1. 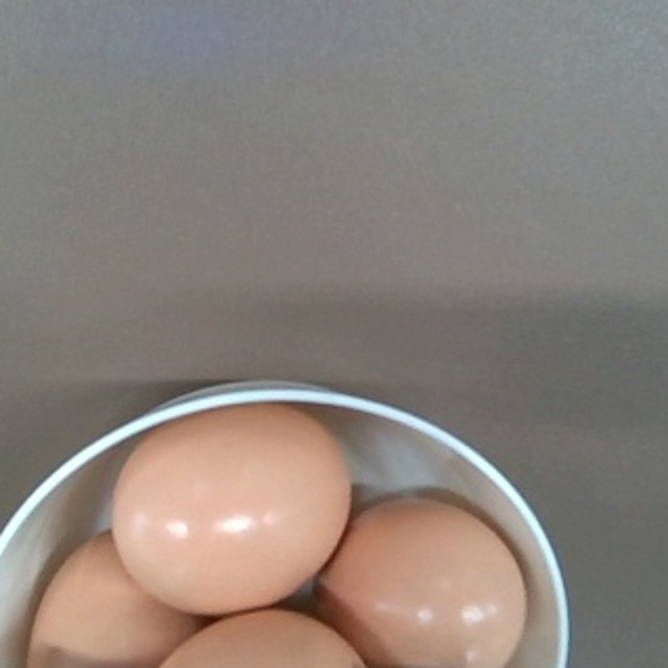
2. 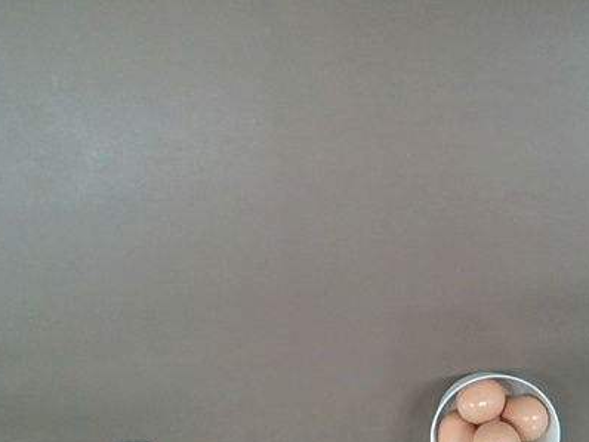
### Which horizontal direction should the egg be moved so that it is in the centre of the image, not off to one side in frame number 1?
right

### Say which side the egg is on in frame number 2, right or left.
right

